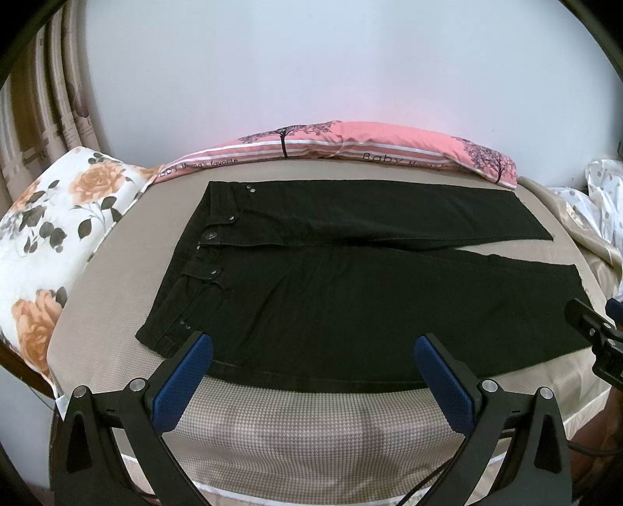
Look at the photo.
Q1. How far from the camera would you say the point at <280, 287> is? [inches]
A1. around 11.3 inches

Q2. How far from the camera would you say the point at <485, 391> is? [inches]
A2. around 2.3 inches

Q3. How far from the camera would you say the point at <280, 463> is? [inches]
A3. around 6.0 inches

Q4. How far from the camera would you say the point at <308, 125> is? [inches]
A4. around 20.3 inches

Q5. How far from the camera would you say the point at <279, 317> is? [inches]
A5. around 10.2 inches

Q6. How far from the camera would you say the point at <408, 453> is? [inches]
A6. around 5.9 inches

